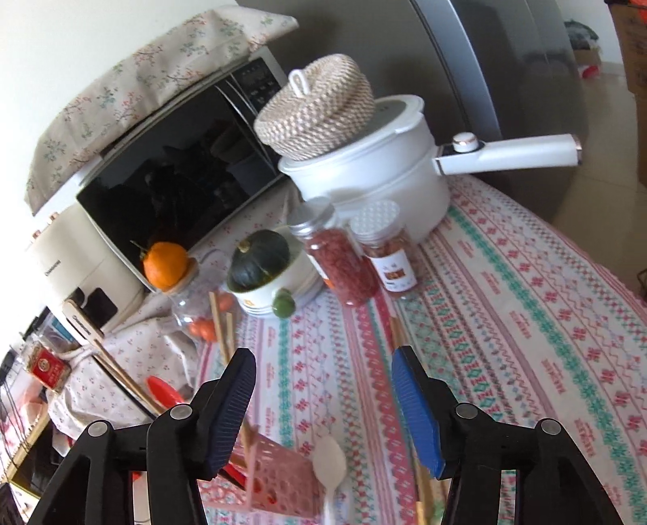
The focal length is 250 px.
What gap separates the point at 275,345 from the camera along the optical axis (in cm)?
43.1

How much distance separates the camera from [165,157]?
0.468 m

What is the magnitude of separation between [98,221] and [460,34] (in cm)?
71.7

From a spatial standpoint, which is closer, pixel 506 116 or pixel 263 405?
pixel 263 405

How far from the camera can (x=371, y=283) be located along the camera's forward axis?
1.341 feet

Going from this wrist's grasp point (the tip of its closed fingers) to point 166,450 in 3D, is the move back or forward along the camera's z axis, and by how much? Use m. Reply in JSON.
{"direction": "back", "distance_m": 0.073}

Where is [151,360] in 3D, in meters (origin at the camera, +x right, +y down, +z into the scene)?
(-0.384, 0.198, 0.553)

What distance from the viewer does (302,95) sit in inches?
14.33

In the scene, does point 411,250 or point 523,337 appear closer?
point 523,337

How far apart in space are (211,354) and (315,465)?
0.298 metres

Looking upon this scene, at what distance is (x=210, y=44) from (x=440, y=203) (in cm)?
50.5

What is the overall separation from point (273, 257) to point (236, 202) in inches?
8.04

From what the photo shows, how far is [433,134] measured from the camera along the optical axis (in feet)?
1.823

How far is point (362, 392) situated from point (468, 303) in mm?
162

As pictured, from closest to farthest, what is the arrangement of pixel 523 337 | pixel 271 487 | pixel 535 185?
pixel 271 487, pixel 523 337, pixel 535 185

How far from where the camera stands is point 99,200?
418 millimetres

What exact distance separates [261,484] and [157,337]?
479 mm

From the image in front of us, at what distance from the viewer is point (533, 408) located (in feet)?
0.651

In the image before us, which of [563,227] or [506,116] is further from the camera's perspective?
[563,227]

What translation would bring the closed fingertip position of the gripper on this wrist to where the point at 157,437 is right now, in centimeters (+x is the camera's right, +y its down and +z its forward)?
(-4.5, 0.8, -6.9)

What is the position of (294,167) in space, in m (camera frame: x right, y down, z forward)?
(-0.041, -0.140, 0.384)

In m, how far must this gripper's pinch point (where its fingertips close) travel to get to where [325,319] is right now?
0.296

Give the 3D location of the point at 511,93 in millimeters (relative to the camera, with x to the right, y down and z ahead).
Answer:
(379, -360, 433)

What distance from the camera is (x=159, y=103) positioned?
412mm

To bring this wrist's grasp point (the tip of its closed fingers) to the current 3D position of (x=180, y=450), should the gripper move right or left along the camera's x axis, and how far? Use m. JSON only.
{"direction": "left", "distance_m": 0.037}

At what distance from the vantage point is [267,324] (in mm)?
475

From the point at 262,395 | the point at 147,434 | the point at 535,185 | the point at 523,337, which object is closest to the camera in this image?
the point at 147,434
